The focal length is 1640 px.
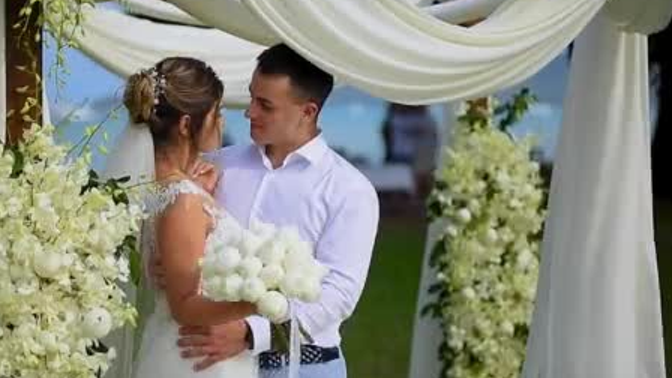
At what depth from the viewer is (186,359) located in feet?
12.6

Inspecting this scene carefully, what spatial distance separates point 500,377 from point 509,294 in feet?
1.02

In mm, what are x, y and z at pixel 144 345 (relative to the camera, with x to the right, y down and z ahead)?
(-460, 377, 3918)

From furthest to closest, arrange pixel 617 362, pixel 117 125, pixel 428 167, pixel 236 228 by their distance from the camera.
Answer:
pixel 428 167, pixel 117 125, pixel 617 362, pixel 236 228

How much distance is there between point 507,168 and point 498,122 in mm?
282

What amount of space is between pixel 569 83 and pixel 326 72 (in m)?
1.59

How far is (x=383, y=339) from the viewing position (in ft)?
35.7

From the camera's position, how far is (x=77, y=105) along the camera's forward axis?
3715 millimetres

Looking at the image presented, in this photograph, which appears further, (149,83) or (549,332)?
(549,332)

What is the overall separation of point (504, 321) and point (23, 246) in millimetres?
2885

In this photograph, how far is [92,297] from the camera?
3.53 m

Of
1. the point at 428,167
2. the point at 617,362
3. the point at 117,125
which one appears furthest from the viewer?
the point at 428,167

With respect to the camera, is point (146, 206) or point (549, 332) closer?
point (146, 206)

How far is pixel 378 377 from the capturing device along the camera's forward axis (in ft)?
32.2

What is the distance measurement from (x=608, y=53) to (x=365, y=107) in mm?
11717

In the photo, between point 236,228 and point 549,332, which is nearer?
point 236,228

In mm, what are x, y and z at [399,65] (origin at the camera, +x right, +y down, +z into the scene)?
(164, -319, 4228)

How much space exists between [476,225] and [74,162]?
2613 millimetres

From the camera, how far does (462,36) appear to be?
14.3 ft

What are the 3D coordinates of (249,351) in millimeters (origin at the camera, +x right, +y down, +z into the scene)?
(-202, 382, 3832)

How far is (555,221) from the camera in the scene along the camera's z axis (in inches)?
214

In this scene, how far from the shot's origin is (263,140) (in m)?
4.01

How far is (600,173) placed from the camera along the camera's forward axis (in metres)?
5.34
